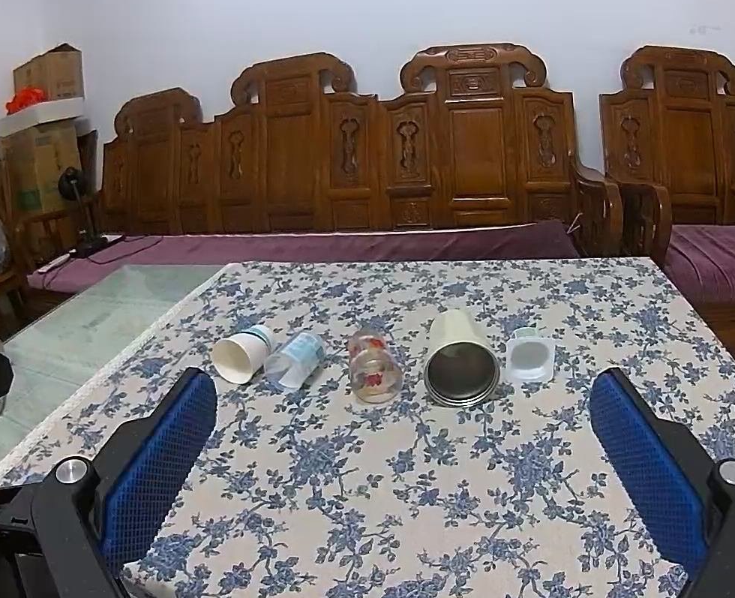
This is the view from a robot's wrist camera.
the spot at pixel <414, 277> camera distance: 93.3 cm
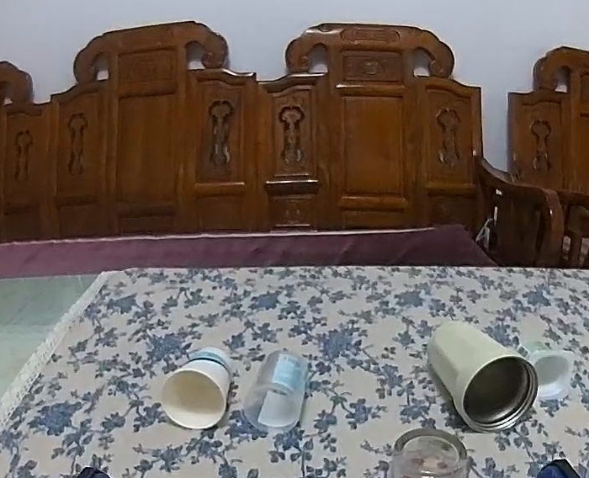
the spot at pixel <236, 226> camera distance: 160.4 cm
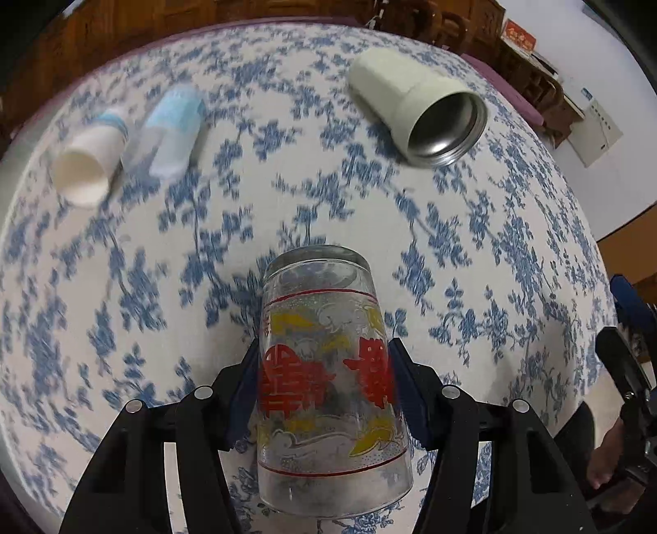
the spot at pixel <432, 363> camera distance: 15.4 cm
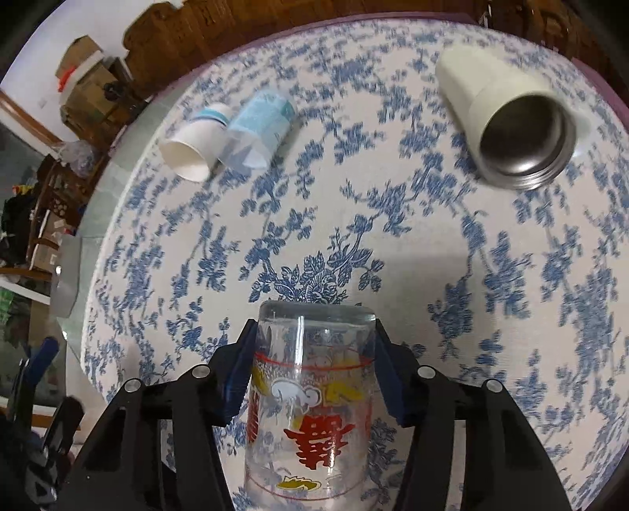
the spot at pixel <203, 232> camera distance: 22.4 cm
